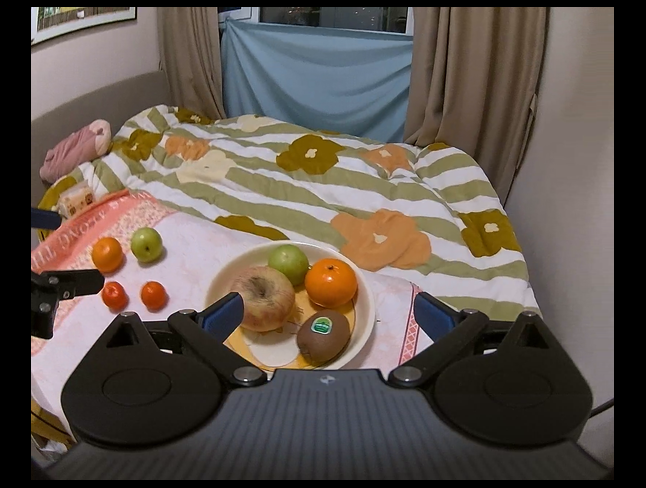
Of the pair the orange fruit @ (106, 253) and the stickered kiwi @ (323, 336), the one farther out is the orange fruit.
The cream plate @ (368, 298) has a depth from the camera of 31.2 cm.
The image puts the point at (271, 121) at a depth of 126.2 cm.
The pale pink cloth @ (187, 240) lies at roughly 41.8 cm from the camera.
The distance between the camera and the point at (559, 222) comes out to 71.7 cm.
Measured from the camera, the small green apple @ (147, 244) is 35.0 cm away.
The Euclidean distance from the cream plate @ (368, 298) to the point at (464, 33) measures 117.3 cm.
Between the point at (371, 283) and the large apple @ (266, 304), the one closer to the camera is the large apple @ (266, 304).
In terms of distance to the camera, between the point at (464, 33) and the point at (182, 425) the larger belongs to the point at (464, 33).
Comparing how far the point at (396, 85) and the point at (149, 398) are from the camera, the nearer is the point at (149, 398).
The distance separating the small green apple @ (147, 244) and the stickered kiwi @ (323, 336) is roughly 29.7 cm.
